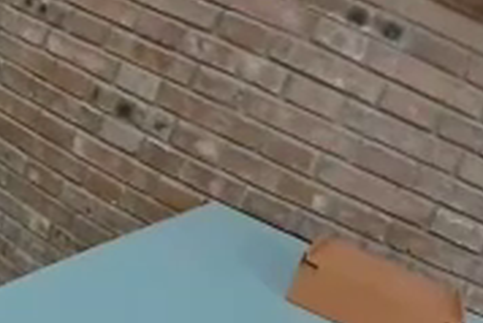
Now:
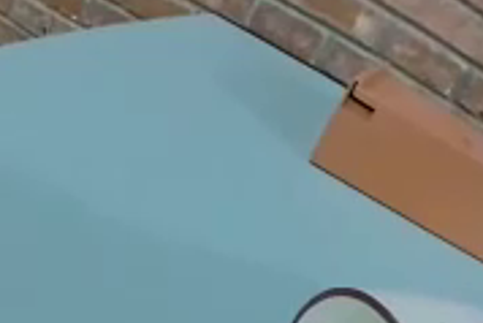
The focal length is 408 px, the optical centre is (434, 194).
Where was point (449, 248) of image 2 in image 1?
out of view
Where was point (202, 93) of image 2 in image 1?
[220, 264]
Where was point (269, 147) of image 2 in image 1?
[263, 293]
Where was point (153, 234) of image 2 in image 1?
out of view
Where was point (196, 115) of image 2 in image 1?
[220, 278]
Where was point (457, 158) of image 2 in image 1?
[368, 289]
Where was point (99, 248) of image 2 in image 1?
out of view
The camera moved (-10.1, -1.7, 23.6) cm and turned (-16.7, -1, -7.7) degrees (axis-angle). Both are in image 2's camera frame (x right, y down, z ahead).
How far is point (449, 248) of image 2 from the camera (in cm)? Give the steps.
Match in image 1: out of view, so can't triangulate
Estimated depth ~ 33.6 cm
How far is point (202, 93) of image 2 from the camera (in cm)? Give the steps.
Match in image 1: (220, 264)
Lens distortion: too large to triangulate
Estimated depth ~ 31.3 cm
